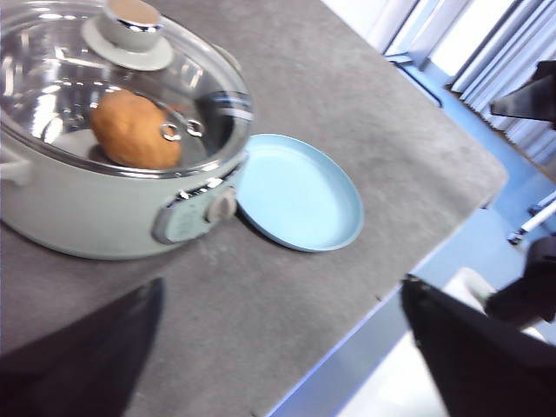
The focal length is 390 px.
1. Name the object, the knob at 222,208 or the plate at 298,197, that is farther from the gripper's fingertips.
plate
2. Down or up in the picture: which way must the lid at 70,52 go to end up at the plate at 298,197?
down
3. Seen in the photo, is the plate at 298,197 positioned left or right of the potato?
right
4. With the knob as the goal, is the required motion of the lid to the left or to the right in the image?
right
